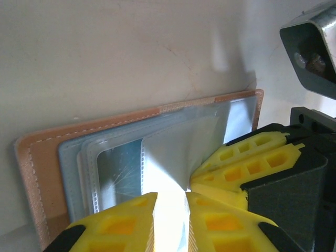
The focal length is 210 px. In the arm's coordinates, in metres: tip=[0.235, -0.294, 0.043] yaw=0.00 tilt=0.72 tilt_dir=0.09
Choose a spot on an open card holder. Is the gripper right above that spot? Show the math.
Open card holder: pixel (31, 173)
Spot straight below the gripper: (146, 182)
Gap right in the image ≈ -0.046 m
Gap up in the image ≈ 0.023 m
Image right, in the arm's axes = (cos(yaw), sin(yaw)) = (cos(0.00), sin(0.00)) = (1.000, 0.000)
Image up, in the arm's axes = (-sin(yaw), cos(yaw)) = (0.000, 1.000)
Move = gap right · image right + gap up · image up = -0.046 · (1.000, 0.000) + 0.023 · (0.000, 1.000) = (-0.046, 0.023) m
New position = tip + move = (0.235, -0.294) + (-0.046, 0.023) = (0.189, -0.271) m
Distance to move = √((-0.046)² + 0.023²) = 0.051 m
Lined up (within 0.02 m)? 0.051 ≥ 0.02, so no
